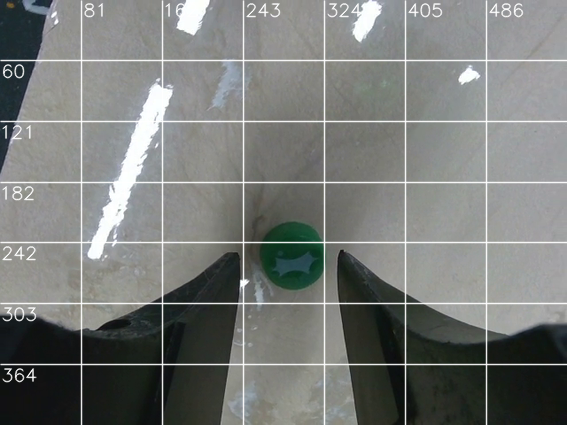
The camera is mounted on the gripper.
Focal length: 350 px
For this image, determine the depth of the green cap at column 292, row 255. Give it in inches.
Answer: 6.1 inches.
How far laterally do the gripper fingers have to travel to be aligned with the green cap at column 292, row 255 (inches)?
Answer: 0.1 inches to the right.
